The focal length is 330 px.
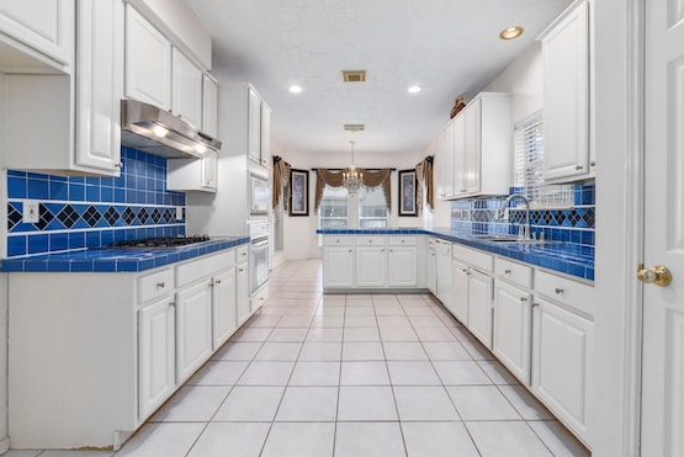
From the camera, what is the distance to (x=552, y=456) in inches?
61.3

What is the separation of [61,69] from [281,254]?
6.09 metres

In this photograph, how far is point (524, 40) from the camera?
2.81 meters

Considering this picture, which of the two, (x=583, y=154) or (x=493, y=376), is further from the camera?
(x=493, y=376)

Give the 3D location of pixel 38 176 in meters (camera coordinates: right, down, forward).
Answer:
(-1.59, -0.28, 1.75)

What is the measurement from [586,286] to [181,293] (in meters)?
2.10

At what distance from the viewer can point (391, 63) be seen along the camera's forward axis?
328cm

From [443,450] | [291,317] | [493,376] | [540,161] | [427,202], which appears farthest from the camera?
[427,202]

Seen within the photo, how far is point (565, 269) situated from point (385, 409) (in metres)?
1.22

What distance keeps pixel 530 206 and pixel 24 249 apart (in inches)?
136

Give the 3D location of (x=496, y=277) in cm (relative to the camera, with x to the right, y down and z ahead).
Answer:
(109, 34, 233)

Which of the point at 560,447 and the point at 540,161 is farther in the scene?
the point at 540,161

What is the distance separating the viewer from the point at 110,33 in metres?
1.73

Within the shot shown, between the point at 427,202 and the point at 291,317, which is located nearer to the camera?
the point at 291,317

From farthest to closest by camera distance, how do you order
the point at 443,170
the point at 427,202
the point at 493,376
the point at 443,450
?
the point at 427,202 > the point at 443,170 > the point at 493,376 > the point at 443,450

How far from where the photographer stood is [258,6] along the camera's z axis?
2410mm

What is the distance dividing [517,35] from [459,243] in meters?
1.88

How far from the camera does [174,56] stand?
233 centimetres

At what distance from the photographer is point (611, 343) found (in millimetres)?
1222

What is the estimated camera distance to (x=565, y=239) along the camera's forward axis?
243 centimetres

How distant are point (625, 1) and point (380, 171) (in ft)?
22.5

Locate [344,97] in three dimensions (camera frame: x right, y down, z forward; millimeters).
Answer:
(36, -1741, 4292)

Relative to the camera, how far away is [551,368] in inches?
66.8
